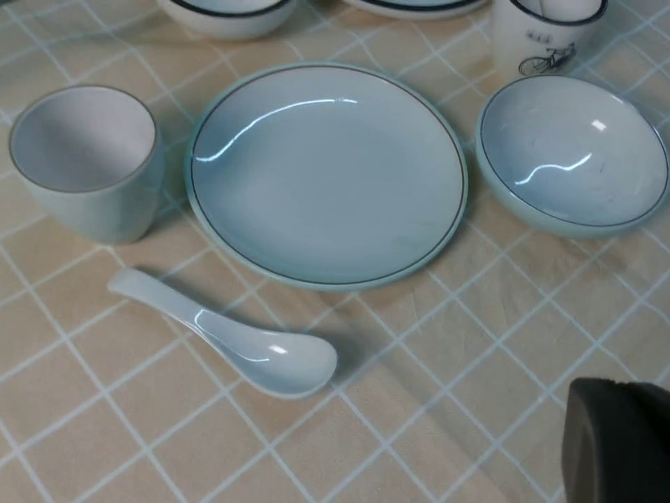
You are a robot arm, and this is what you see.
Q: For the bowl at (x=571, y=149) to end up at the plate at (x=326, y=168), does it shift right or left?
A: Left
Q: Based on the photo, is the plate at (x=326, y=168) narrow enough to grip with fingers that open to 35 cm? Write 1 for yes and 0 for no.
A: 1
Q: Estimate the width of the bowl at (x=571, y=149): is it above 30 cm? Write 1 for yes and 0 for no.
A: 0
